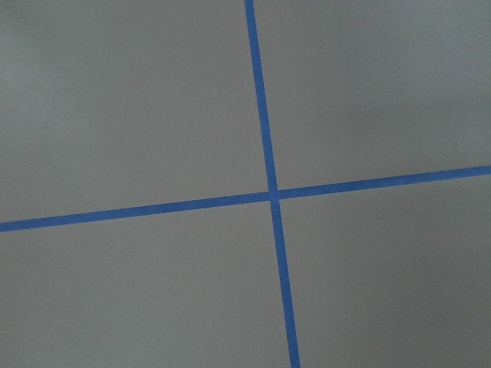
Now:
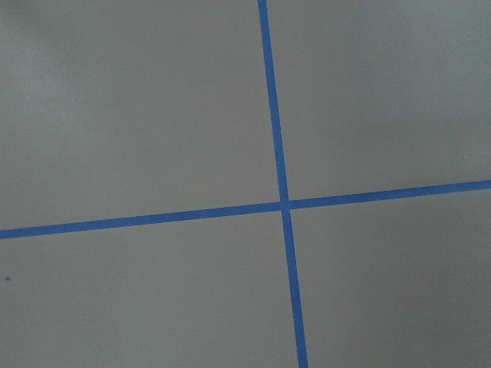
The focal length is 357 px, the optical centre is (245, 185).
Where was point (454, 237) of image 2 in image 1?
[447, 224]
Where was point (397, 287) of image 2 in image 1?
[388, 276]
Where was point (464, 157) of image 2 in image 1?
[457, 143]
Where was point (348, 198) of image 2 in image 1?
[338, 187]
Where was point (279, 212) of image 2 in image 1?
[268, 202]
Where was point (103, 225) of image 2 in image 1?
[96, 217]
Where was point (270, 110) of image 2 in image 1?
[258, 99]
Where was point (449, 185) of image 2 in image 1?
[442, 171]
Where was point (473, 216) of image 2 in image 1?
[467, 203]
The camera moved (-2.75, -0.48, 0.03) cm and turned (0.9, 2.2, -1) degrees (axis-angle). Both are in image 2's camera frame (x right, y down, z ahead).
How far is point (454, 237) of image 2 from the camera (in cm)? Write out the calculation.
In image 1: (447, 224)
Lens distortion: small
With the camera's turn undone = (447, 224) rotated by (-0.9, -2.2, 1) degrees = (429, 232)
Parallax in x = 429 - 454 = -25 px
Pixels from centre = 429 - 245 = 184 px
Depth = (focal length * move right - pixels from centre * move ahead) / parallax = (357 * (-2.75) - 184 * 0.03) / (-25) = (-981.75 - 5.52) / (-25) = -987.27 / (-25) = 39.5 cm
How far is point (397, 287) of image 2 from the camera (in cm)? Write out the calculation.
In image 1: (388, 276)
Lens distortion: small
With the camera's turn undone = (388, 276) rotated by (-0.9, -2.2, 1) degrees = (371, 283)
Parallax in x = 371 - 397 = -26 px
Pixels from centre = 371 - 245 = 126 px
Depth = (focal length * move right - pixels from centre * move ahead) / parallax = (357 * (-2.75) - 126 * 0.03) / (-26) = (-981.75 - 3.78) / (-26) = -985.53 / (-26) = 37.9 cm
